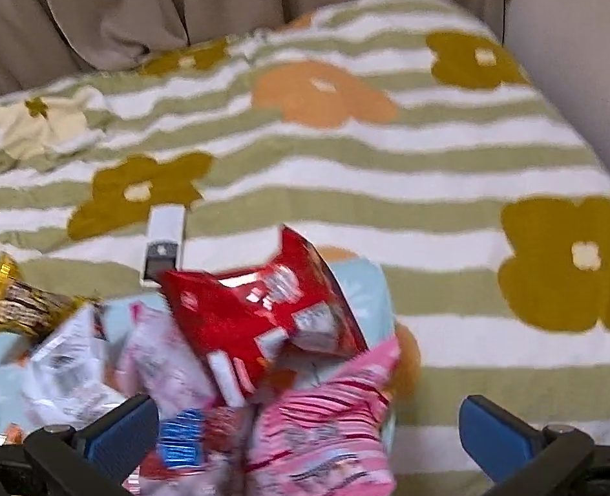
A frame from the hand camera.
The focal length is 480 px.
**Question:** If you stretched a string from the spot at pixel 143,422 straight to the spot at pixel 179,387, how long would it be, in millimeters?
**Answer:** approx. 217 millimeters

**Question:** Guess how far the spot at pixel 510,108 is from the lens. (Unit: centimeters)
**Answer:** approx. 86.4 centimeters

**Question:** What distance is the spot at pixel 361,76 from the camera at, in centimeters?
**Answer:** approx. 96.8 centimeters

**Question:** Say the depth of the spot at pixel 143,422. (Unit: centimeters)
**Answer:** approx. 11.5 centimeters

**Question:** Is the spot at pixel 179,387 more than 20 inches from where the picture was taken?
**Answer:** no

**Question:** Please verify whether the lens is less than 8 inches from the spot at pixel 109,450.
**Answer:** yes

